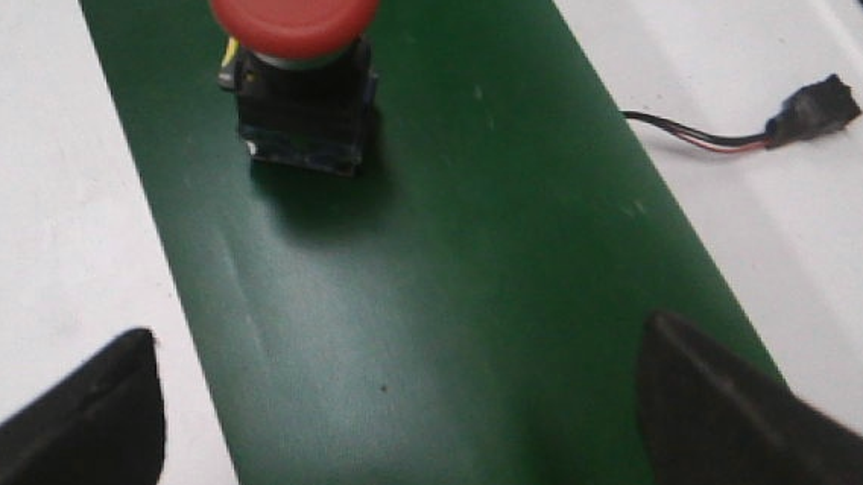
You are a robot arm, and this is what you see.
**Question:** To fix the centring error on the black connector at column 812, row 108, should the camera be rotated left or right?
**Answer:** Right

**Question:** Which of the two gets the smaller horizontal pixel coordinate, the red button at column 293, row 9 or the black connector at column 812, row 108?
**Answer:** The red button

